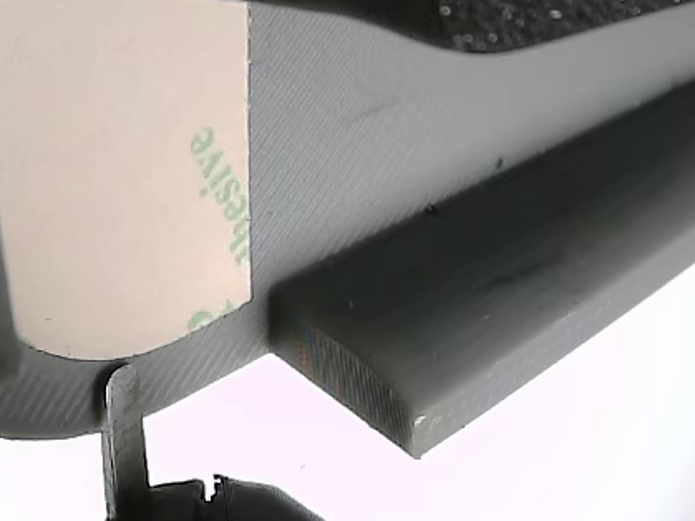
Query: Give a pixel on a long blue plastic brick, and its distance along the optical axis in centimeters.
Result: not in view
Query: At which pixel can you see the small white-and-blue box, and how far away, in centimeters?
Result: not in view
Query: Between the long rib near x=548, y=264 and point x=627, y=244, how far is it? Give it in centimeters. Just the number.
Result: 1.3
